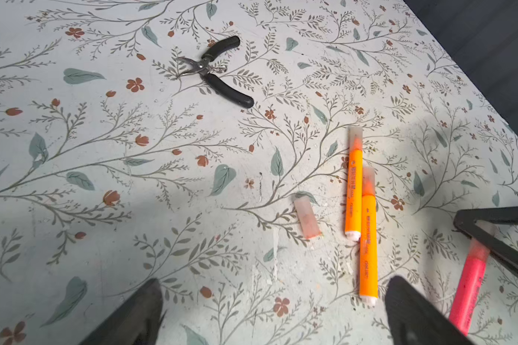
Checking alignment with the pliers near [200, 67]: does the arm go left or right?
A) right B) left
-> B)
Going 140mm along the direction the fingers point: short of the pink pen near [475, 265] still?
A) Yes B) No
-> B)
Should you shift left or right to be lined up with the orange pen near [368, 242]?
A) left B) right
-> B)
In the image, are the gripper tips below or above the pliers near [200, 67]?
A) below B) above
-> A)
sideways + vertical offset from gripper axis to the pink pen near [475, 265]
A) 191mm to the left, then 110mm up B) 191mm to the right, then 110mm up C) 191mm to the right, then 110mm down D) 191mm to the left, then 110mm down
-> C)
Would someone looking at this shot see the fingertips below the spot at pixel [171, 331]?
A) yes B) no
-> B)
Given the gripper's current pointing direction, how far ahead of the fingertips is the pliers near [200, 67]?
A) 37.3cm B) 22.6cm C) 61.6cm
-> B)
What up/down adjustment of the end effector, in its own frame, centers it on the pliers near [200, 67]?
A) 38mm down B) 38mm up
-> B)
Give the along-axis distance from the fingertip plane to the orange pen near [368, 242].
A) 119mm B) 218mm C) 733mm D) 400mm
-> A)
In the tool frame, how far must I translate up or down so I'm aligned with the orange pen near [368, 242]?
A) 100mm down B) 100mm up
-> A)
